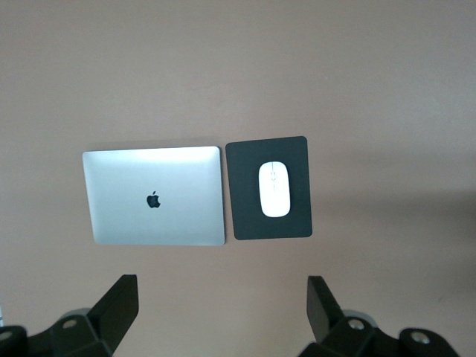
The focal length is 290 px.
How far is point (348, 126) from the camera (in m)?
0.56
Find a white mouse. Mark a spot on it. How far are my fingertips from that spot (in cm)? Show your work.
Where the fingertips would meet: pixel (222, 290), depth ≈ 16.4 cm
White mouse: pixel (273, 178), depth ≈ 56.9 cm
Forward = object depth − fingertip depth = 56.9 − 16.4 = 40.5 cm
Right of the fingertips ≈ 7.5 cm
Down from the fingertips ≈ -6.9 cm
Straight-line distance = √(forward² + right² + down²) = √(40.5² + 7.5² + (-6.9)²) = 41.8 cm
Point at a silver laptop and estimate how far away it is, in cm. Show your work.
Pixel: (152, 196)
Edge pixels: (151, 148), (155, 243)
Size in pixels = √((155 − 151)² + (243 − 148)²) = 95 px
Actual size ≈ 21.0 cm
Depth = focal length × actual size ÷ size in pixels = 290 × 21.0 ÷ 95 = 64.1 cm
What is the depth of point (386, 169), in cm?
56.0
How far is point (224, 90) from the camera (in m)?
0.57
